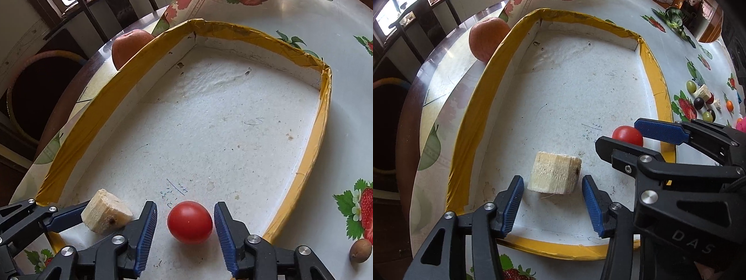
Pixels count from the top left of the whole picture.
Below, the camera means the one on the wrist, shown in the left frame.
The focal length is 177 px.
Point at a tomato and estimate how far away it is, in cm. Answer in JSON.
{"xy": [189, 222], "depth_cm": 10.7}
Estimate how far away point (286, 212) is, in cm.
8.7
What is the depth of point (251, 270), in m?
0.07
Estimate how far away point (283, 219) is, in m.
0.09
